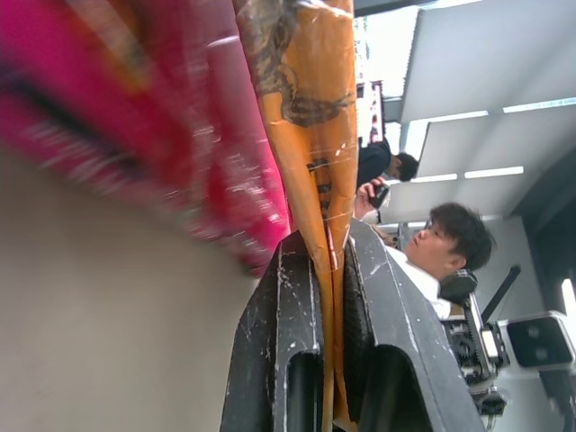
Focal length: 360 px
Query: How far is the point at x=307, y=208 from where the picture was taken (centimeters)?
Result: 6.7
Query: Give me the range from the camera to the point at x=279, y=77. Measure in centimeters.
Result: 6.0
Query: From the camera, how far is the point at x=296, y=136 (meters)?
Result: 0.063
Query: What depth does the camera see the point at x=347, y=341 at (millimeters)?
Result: 66
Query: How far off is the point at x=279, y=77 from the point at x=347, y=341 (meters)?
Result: 0.049
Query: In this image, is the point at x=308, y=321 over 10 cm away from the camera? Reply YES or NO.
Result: NO
